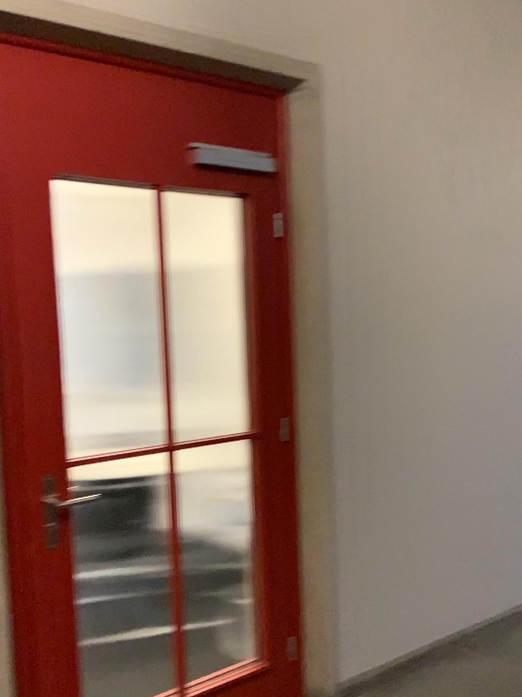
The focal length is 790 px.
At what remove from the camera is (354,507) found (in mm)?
3202

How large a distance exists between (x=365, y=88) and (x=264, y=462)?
1552 millimetres

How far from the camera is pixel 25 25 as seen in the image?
2.31 metres

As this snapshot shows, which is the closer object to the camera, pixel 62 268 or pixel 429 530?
pixel 62 268

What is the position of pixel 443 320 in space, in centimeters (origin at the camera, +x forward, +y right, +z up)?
(360, 83, 13)

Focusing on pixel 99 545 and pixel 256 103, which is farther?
pixel 99 545

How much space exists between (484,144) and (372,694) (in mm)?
2517

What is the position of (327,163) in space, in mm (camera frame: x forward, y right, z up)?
(3106, 259, 714)

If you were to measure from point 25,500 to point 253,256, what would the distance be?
3.97 ft

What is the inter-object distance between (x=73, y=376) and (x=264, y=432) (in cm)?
83

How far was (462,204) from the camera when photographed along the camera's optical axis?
12.1 ft

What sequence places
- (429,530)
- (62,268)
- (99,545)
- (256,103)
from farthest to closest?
(99,545) > (429,530) > (256,103) > (62,268)

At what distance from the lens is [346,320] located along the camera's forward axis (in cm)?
318

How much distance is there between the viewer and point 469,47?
12.1 feet

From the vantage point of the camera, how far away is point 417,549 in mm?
3483

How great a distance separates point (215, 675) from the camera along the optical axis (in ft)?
9.33

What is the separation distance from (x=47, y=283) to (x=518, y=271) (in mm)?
2515

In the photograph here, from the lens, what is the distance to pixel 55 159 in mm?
2439

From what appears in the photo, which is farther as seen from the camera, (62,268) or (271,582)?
(271,582)

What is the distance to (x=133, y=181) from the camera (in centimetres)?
261

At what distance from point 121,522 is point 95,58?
2.27 meters

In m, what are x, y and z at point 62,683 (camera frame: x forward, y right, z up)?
(2.45, -0.62, -1.04)

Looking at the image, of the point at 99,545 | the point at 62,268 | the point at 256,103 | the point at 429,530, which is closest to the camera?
the point at 62,268
